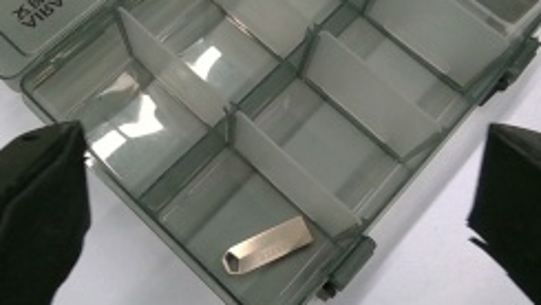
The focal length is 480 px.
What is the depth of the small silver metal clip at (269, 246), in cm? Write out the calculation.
True span ≈ 3.8 cm
Opposite edges: (225, 268), (306, 228)
Span in pixels = √((306 − 225)² + (268 − 228)²) = 90 px
Distance = focal length × true span / span in pixels = 480 × 3.8 / 90 = 20.3 cm
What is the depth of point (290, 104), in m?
0.224
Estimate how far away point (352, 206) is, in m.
0.211
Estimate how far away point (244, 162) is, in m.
0.213
